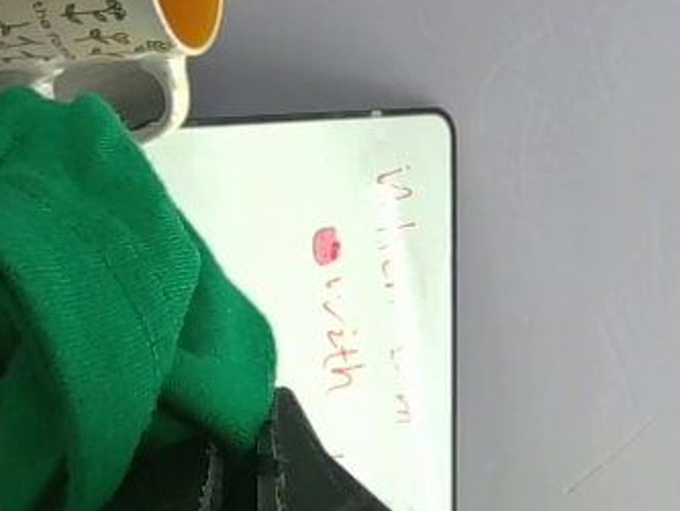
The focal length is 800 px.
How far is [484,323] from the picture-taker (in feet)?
2.360

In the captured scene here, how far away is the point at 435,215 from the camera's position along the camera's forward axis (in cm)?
66.8

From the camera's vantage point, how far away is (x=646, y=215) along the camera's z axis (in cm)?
65.8

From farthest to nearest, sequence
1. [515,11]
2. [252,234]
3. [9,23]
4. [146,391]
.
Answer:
[515,11], [252,234], [9,23], [146,391]

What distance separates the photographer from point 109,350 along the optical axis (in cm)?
10.1

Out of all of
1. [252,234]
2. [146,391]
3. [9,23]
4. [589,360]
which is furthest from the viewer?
[589,360]

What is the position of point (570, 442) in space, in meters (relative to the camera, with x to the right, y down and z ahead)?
(0.207, 0.169, 0.738)

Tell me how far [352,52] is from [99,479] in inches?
23.93

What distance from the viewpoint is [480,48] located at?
2.113ft

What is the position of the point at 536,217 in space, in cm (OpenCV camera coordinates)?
(16.0, -3.0, 67.9)

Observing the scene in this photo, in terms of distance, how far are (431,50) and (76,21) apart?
1.203 feet

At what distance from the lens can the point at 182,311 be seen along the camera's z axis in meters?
0.114

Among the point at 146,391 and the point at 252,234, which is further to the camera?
the point at 252,234

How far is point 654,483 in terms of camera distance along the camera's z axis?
2.402ft

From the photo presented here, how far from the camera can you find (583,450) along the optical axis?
2.421 ft

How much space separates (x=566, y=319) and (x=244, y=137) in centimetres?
33.3

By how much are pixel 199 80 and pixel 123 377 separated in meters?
0.636

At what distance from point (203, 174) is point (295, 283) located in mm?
110

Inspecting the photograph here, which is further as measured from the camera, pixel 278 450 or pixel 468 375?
pixel 468 375

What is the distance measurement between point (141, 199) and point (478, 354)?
637mm

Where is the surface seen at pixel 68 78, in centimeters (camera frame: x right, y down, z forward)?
(-14.1, -9.1, 40.7)

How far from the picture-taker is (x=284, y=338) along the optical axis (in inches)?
22.78

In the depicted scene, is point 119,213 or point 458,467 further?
point 458,467
